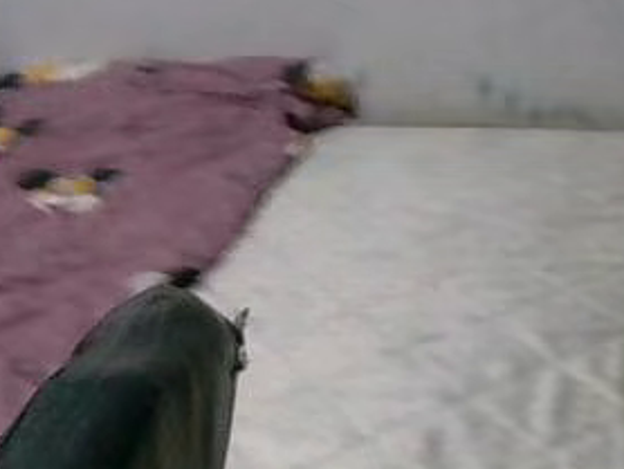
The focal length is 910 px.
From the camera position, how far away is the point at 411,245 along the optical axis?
102.1 cm

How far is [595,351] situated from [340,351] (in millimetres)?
234

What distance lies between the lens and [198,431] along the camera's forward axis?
3.53 inches

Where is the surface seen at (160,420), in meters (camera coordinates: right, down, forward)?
(-0.012, 0.015, 0.076)

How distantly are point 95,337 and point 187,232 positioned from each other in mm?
986

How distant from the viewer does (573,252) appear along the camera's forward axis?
37.99 inches

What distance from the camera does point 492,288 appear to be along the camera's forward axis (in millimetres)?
917

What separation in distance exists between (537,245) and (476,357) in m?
0.22

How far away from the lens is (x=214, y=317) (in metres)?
0.10

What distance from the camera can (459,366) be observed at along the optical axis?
0.80 metres

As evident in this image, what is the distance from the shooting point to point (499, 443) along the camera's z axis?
701 millimetres

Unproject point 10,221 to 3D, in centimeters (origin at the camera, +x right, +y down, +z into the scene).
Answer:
(-35.4, -1.3, 115.1)

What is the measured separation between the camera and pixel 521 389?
76.0cm

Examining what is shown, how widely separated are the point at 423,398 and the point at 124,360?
709 millimetres

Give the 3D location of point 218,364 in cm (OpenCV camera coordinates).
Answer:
(-1.0, 1.4, 9.7)

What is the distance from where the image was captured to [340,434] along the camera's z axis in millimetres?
741
